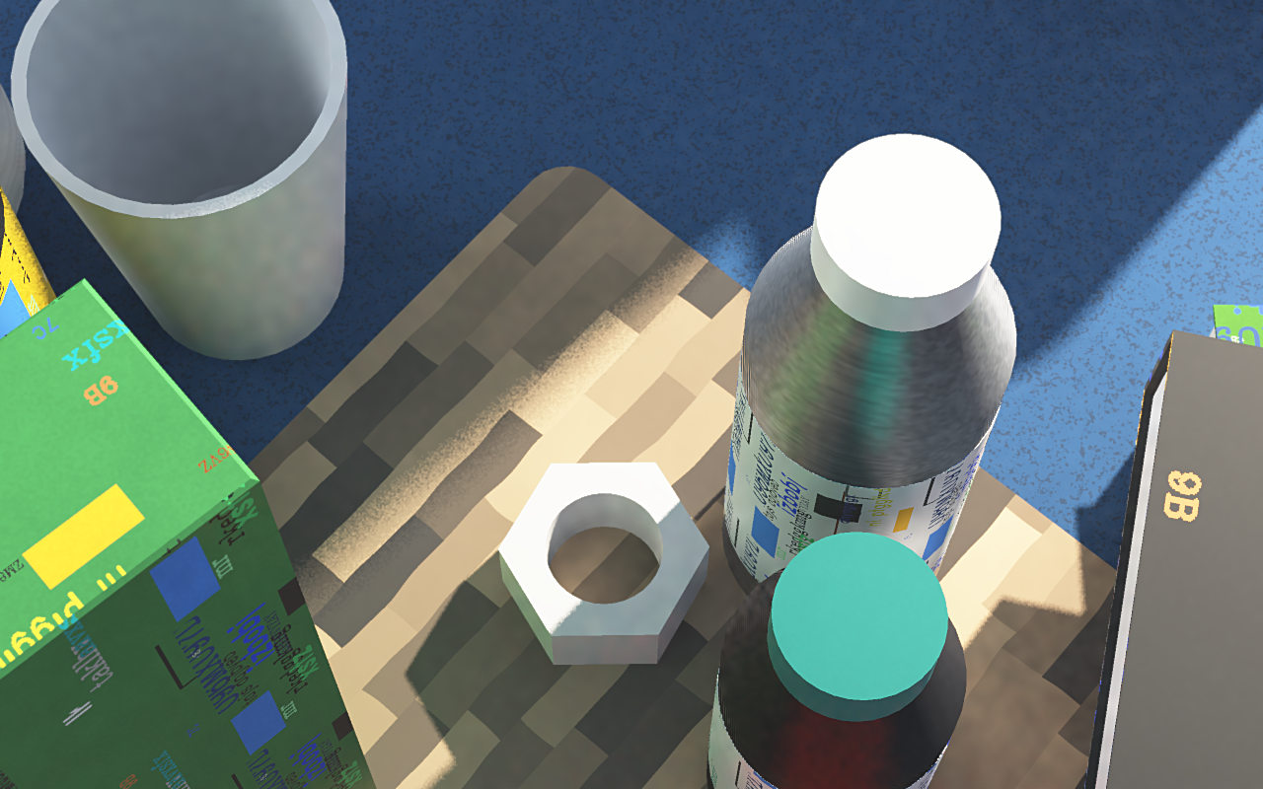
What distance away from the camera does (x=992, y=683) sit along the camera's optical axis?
505 mm

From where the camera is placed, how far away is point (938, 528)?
463mm

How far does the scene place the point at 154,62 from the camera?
505mm

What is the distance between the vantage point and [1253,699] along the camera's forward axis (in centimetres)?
43.8

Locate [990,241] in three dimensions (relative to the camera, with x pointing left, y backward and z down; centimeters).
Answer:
(-5.8, -38.2, -2.5)

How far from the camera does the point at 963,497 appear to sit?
1.520 ft

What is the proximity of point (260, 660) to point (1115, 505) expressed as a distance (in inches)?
8.65

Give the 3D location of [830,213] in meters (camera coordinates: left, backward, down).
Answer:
(-0.032, -0.384, -0.029)

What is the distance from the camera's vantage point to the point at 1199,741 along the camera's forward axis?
0.435 meters

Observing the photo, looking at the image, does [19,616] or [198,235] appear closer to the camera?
[19,616]

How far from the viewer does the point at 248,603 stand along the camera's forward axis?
1.175 feet

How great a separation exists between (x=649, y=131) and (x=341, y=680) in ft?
0.494

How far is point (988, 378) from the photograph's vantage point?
41.3 centimetres

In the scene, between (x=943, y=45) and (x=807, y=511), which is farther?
(x=943, y=45)

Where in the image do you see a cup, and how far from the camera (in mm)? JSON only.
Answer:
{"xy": [199, 139], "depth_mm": 532}

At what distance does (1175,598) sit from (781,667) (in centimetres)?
8.9

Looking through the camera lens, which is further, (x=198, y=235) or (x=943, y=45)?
(x=943, y=45)
